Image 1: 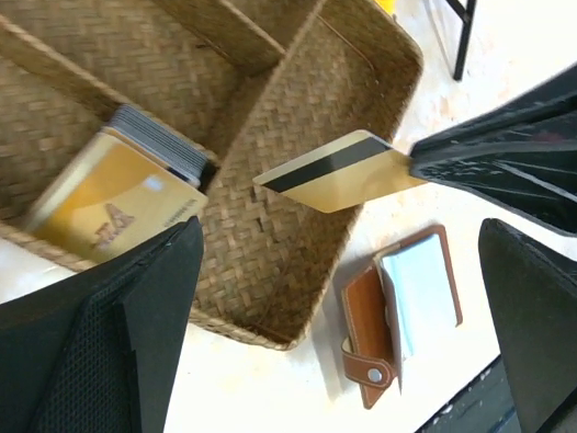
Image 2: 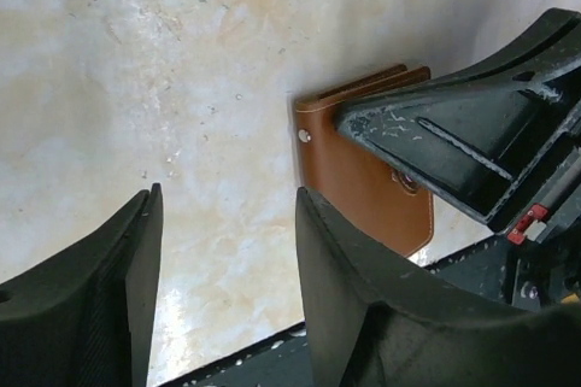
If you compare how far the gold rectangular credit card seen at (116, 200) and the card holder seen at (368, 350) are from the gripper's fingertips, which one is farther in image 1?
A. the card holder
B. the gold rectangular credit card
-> A.
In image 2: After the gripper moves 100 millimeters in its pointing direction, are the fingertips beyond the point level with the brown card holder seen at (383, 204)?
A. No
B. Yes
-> B.
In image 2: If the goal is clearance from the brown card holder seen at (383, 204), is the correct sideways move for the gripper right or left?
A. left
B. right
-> A.
